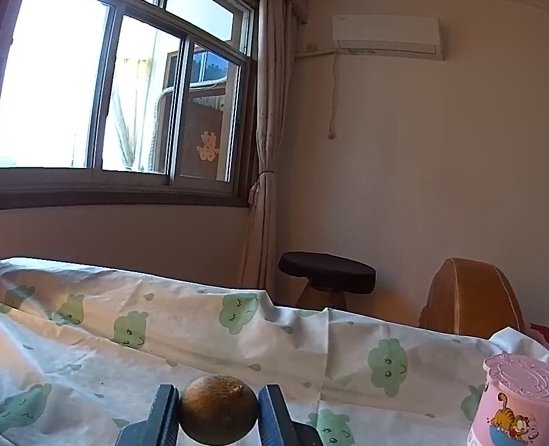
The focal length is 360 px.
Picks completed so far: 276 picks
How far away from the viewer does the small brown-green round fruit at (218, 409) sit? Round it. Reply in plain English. Roughly 10 cm from the viewpoint.
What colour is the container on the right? The container on the right is pink.
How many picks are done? So far, 276 picks are done.
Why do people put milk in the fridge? Keeping milk cold slows the growth of bacteria, so it stays fresh longer.
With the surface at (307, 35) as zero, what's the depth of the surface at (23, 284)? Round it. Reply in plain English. -218 cm, approximately.
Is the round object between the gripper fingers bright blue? No, the round object between the gripper fingers is brownish.
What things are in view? Window, curtain, air conditioner, stool, chair back, patterned cloth, round object, container, gripper
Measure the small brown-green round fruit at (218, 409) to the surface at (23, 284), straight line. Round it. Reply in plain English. Best guess: 45 cm.
